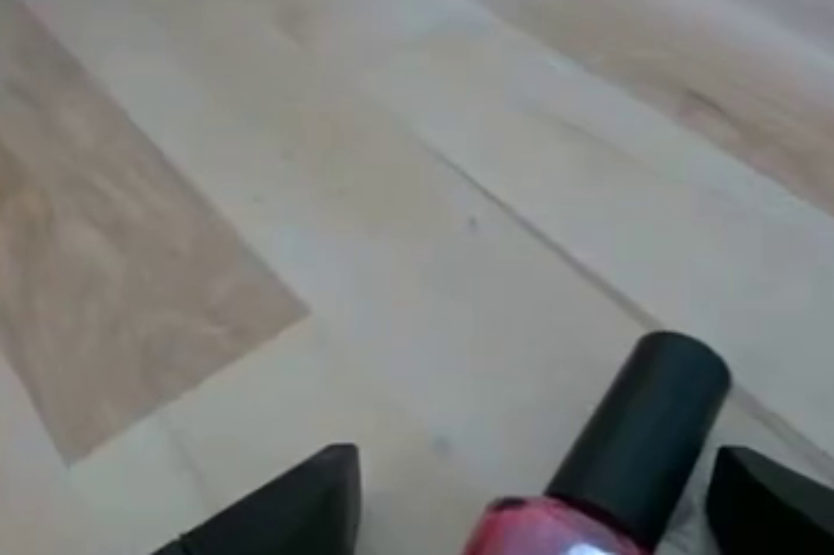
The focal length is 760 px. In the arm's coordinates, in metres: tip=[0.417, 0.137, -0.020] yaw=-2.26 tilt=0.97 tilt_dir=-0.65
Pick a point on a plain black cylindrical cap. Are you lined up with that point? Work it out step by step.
Plain black cylindrical cap: pixel (645, 434)
Going straight down, the gripper lands at: (538, 481)
Offset right in the picture ≈ 0.014 m
Offset up in the picture ≈ 0.001 m
Picture right, in the arm's axes = (cos(yaw), sin(yaw)) = (cos(-2.26), sin(-2.26)) = (-0.636, -0.772)
Picture up, in the arm's axes = (-sin(yaw), cos(yaw)) = (0.772, -0.636)
Move = offset right × picture right + offset up × picture up = 0.014 × (-0.636, -0.772) + 0.001 × (0.772, -0.636) = (-0.008, -0.011) m
Goal = tip + move = (0.417, 0.137) + (-0.008, -0.011) = (0.409, 0.126) m
Distance to move = √((-0.008)² + (-0.011)²) = 0.014 m
Lined up (within 0.02 m)? 0.014 < 0.02, so yes
